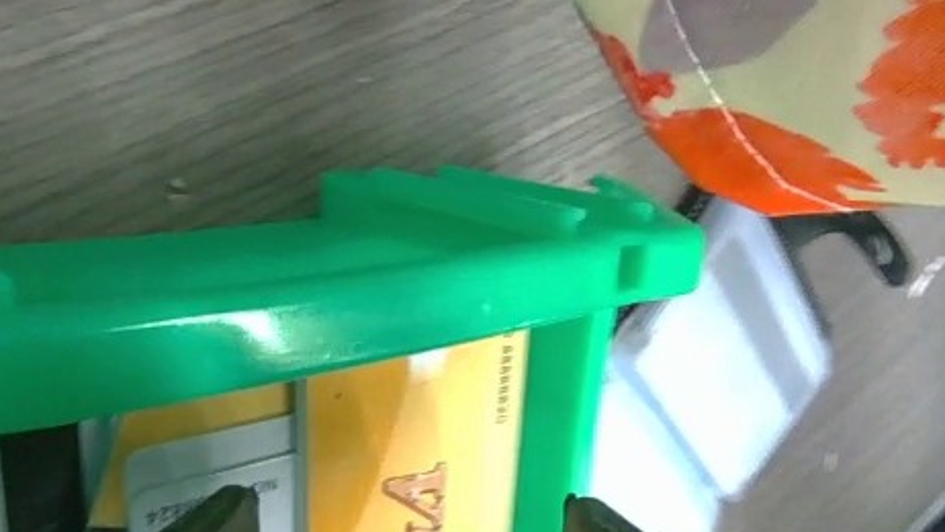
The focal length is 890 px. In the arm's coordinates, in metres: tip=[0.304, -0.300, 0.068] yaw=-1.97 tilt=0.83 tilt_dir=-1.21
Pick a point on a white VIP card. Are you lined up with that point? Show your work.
White VIP card: at (148, 506)
Spot straight below the gripper: (343, 468)
Offset right in the image: about -0.035 m
Offset up in the image: about 0.000 m
Image right, in the arm's axes = (cos(yaw), sin(yaw)) = (cos(-1.97), sin(-1.97)) = (-0.389, -0.921)
Image up, in the arm's axes = (-sin(yaw), cos(yaw)) = (0.921, -0.389)
Move = offset right * image right + offset up * image up = -0.035 * (-0.389, -0.921) + 0.000 * (0.921, -0.389) = (0.014, 0.032) m
Target = tip + move = (0.304, -0.300) + (0.014, 0.032) = (0.318, -0.268) m
Length of the move = sqrt(0.014^2 + 0.032^2) = 0.035 m
Lined up (within 0.02 m)? 0.035 >= 0.02, so no
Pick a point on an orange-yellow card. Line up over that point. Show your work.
Orange-yellow card: at (412, 418)
Spot straight below the gripper: (343, 468)
Offset right in the image: about 0.016 m
Offset up in the image: about 0.007 m
Image right, in the arm's axes = (cos(yaw), sin(yaw)) = (cos(-1.97), sin(-1.97)) = (-0.389, -0.921)
Image up, in the arm's axes = (-sin(yaw), cos(yaw)) = (0.921, -0.389)
Move = offset right * image right + offset up * image up = 0.016 * (-0.389, -0.921) + 0.007 * (0.921, -0.389) = (0.000, -0.017) m
Target = tip + move = (0.304, -0.300) + (0.000, -0.017) = (0.304, -0.317) m
Length of the move = sqrt(0.000^2 + (-0.017)^2) = 0.017 m
Already lined up (within 0.02 m)? 0.017 < 0.02, so yes
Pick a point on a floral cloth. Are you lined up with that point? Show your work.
Floral cloth: at (876, 54)
Spot straight below the gripper: (343, 468)
Offset right in the image: about 0.022 m
Offset up in the image: about 0.070 m
Image right, in the arm's axes = (cos(yaw), sin(yaw)) = (cos(-1.97), sin(-1.97)) = (-0.389, -0.921)
Image up, in the arm's axes = (-sin(yaw), cos(yaw)) = (0.921, -0.389)
Move = offset right * image right + offset up * image up = 0.022 * (-0.389, -0.921) + 0.070 * (0.921, -0.389) = (0.056, -0.047) m
Target = tip + move = (0.304, -0.300) + (0.056, -0.047) = (0.360, -0.347) m
Length of the move = sqrt(0.056^2 + (-0.047)^2) = 0.073 m
Lined up (within 0.02 m)? 0.073 >= 0.02, so no
